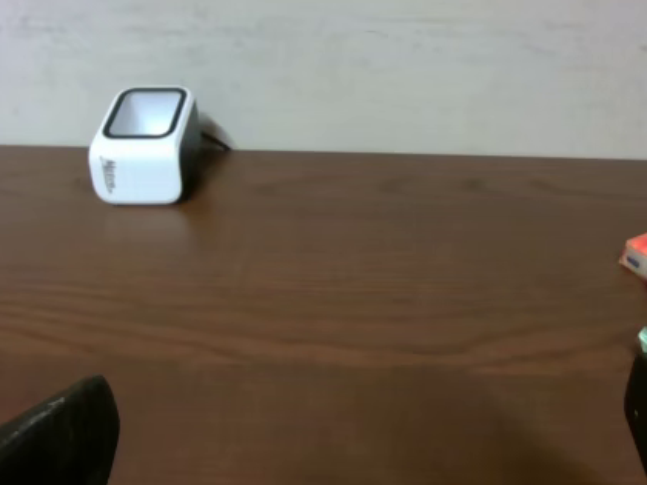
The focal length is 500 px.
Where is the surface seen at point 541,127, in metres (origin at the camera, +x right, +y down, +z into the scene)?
(0.251, -0.133, 0.554)

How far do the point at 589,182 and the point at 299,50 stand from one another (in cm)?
34.5

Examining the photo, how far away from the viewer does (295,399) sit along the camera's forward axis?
0.298m

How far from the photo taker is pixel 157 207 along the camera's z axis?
1.650 feet

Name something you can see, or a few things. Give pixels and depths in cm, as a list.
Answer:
- white barcode scanner (144,148): 47.8 cm
- pale wall (364,46): 53.6 cm

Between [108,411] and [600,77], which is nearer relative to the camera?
[108,411]

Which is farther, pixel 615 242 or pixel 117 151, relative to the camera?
pixel 117 151

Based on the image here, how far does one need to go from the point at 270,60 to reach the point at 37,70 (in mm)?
278

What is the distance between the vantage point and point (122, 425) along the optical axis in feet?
0.951

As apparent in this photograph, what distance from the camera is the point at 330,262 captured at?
16.21 inches

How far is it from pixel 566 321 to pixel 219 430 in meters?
0.239

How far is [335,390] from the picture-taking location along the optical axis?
0.989 feet

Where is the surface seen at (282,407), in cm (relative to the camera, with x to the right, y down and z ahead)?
(-2.3, 9.5, 29.3)

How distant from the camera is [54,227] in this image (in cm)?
47.6

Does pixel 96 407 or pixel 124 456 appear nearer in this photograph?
pixel 96 407

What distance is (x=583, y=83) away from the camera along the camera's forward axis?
52.3 cm

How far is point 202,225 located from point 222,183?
0.087 meters

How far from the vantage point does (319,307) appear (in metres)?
0.366
